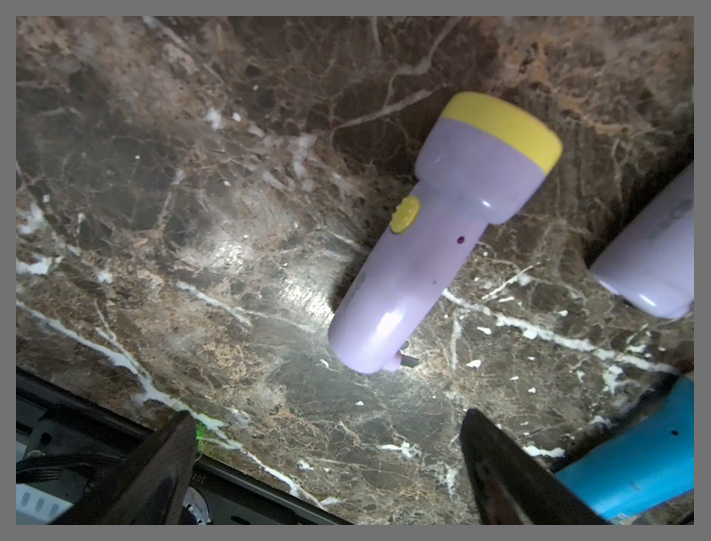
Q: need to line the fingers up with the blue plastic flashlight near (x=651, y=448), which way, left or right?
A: Confirmed: right.
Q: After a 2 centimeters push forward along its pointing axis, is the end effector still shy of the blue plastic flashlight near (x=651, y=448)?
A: Yes
